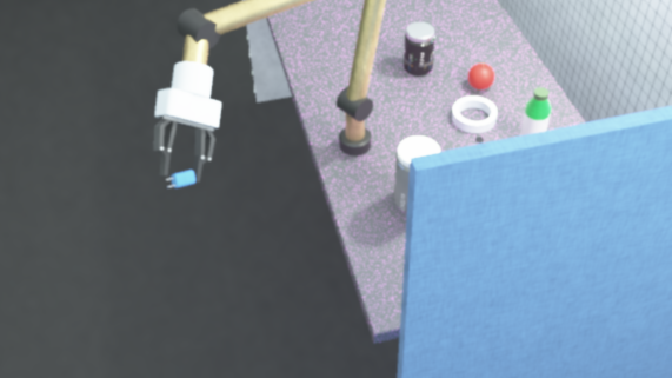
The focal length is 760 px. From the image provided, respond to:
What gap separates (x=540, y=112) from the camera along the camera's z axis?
1.582m

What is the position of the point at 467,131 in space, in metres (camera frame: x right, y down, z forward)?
(0.295, -0.129, 1.697)

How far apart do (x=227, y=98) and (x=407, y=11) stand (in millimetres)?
1075

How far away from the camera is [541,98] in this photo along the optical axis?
5.134ft

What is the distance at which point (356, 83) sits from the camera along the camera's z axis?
1.538m

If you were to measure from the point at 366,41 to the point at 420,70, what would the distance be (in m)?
0.366

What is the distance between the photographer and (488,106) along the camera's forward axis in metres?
1.724

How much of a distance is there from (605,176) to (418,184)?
0.796 feet

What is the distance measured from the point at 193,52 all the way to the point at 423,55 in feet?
2.089

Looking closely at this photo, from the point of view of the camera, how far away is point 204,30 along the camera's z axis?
4.410 ft

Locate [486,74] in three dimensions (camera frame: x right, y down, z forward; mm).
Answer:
(350, -266, 1757)

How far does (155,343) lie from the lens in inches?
86.05

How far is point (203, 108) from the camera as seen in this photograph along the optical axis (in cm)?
134.7

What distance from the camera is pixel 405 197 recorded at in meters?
1.503

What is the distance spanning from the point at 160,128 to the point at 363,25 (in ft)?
1.440

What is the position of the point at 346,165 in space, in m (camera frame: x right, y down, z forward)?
(0.023, -0.051, 1.637)

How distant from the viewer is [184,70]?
1332 millimetres
